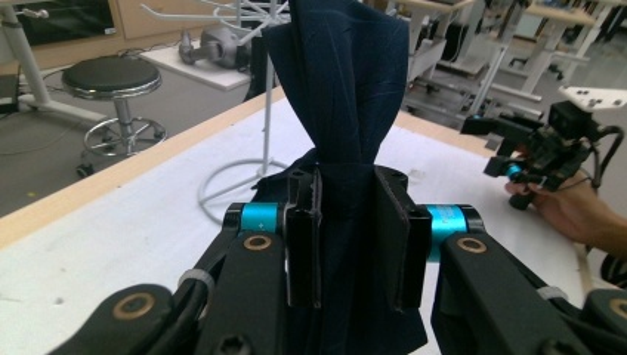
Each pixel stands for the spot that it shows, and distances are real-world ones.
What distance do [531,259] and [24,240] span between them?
534mm

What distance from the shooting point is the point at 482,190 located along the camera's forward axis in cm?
46.5

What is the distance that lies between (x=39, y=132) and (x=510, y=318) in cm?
202.6

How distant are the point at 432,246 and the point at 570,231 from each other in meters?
0.433

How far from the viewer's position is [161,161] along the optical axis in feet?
1.476

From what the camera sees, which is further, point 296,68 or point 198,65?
point 198,65

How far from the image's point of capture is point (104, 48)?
237.9 centimetres

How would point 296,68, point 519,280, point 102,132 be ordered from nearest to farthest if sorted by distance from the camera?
point 519,280 → point 296,68 → point 102,132

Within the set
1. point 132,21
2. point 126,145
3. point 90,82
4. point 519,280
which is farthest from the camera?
point 132,21

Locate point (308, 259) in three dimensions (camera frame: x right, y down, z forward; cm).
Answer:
(-0.1, 2.0, 7.8)

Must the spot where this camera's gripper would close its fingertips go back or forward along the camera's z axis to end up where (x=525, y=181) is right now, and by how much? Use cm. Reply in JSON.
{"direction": "forward", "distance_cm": 22.7}

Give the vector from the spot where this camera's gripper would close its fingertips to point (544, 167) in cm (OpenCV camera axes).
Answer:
(24.1, -1.8, 23.1)

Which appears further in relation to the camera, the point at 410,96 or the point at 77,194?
the point at 410,96

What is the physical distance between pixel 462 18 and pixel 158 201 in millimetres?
3395

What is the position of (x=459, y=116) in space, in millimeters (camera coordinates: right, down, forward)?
(918, -387, 2021)

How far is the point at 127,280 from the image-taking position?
287 mm

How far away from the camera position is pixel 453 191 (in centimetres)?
45.4

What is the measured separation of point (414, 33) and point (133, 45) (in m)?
2.148

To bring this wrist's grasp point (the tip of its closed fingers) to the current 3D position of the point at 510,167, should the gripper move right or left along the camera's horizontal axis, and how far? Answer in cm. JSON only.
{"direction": "right", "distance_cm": 20.1}

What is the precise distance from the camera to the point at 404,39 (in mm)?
108

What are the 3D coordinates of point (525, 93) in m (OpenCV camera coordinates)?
(1.810, -0.712, 2.721)

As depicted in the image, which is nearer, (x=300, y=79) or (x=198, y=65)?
(x=300, y=79)

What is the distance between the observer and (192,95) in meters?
2.048

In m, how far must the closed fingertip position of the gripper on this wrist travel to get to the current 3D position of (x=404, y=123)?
0.564

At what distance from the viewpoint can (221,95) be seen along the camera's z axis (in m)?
2.095

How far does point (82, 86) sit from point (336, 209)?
51.00 inches

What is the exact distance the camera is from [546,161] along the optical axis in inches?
13.69
